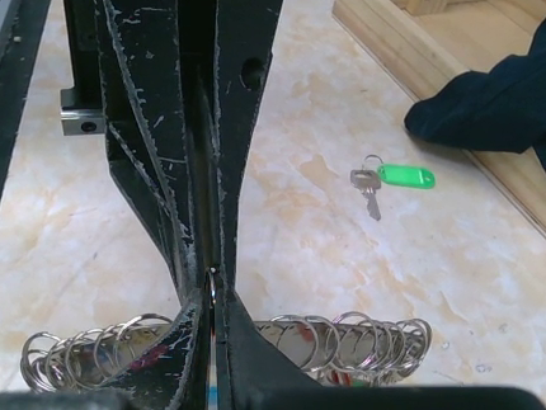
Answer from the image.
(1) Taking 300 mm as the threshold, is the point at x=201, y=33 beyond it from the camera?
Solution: nope
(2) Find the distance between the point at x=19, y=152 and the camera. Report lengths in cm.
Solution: 37.7 cm
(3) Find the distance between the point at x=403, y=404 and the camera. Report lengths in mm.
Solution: 34 mm
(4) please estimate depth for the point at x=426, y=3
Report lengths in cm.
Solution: 62.2 cm
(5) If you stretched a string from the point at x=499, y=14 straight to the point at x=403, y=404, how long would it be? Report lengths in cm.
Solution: 72.3 cm
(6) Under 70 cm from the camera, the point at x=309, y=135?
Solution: yep
